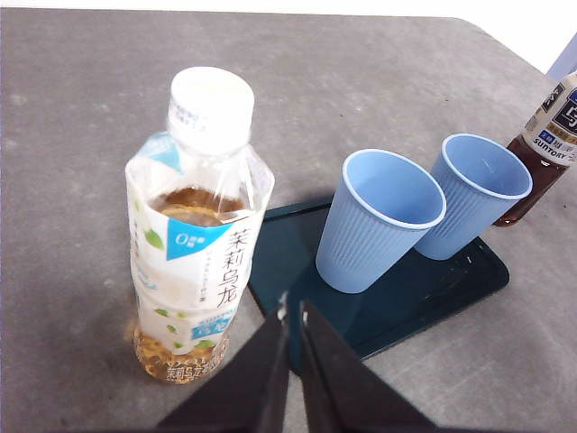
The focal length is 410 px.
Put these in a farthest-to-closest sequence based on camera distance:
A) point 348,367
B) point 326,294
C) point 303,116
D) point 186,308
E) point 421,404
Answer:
point 303,116
point 326,294
point 421,404
point 186,308
point 348,367

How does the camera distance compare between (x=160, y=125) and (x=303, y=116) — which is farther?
(x=303, y=116)

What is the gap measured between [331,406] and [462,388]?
12.45 inches

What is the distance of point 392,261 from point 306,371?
0.236 m

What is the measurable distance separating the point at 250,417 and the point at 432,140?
0.578 metres

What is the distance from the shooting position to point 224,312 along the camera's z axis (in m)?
0.218

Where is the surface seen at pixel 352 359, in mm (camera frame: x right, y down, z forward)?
(12, 30, 87)

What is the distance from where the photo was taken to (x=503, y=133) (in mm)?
659

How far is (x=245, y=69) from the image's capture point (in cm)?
58.5

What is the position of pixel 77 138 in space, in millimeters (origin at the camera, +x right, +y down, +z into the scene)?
(-217, -79, 412)

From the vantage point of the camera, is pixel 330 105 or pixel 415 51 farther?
pixel 415 51

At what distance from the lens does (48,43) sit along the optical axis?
50.4 cm

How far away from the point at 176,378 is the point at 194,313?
8.3 cm

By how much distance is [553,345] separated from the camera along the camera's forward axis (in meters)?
0.395

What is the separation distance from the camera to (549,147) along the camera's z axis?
0.392m

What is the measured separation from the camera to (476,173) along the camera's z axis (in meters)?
0.405

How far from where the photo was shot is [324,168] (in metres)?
0.484

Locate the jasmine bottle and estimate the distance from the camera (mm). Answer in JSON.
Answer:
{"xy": [198, 225], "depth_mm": 158}
